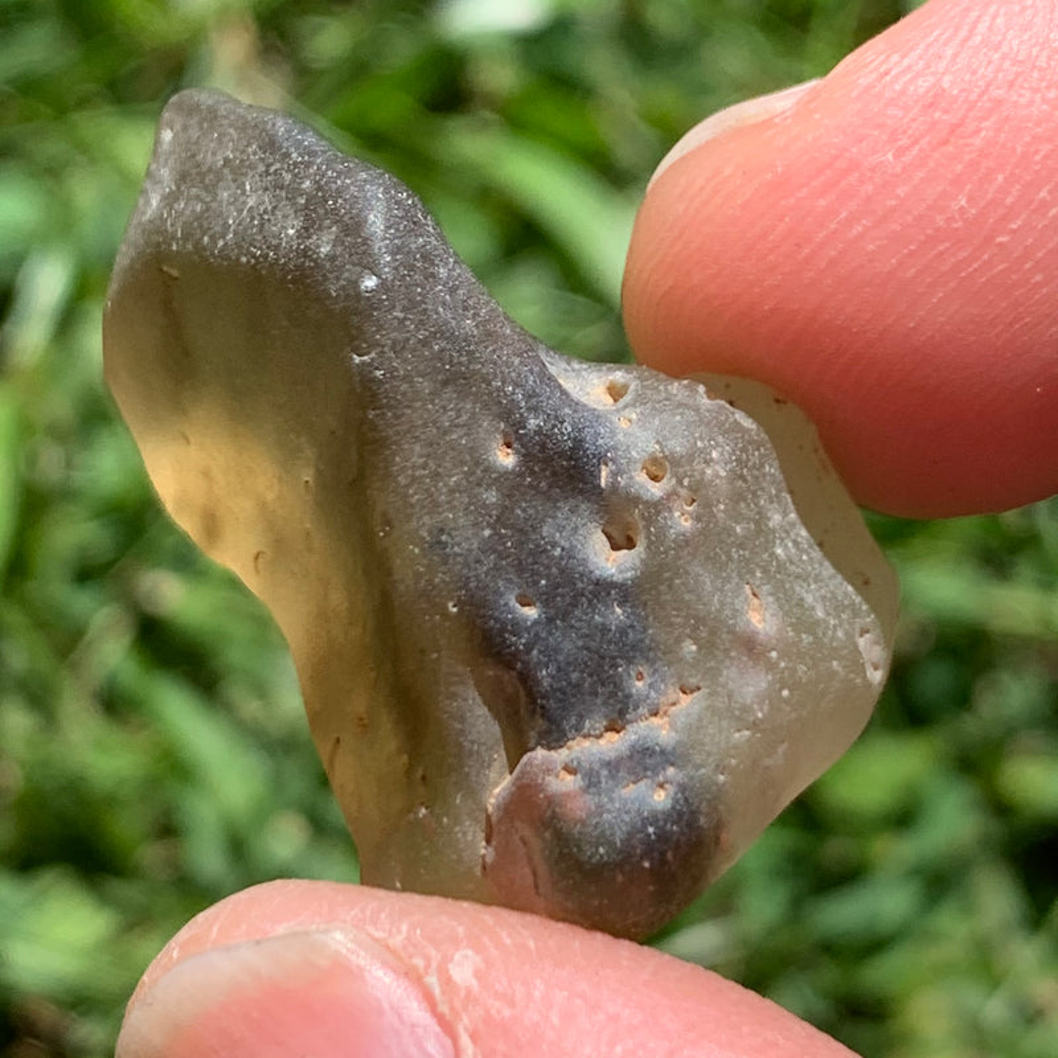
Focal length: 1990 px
Please report the distance between the lens and the translucent glass specimen at (488, 536). Measure in metres. -> 0.071 m
From the camera's point of view, is the point at (322, 169) more than 0.1 m away? -> no
Camera distance of the point at (1041, 299), in metres? -> 0.081 m
The point at (1005, 397) is how far from the camera, in metres? -> 0.083 m
Less than 0.035 m between the lens and the point at (413, 364)? -> no
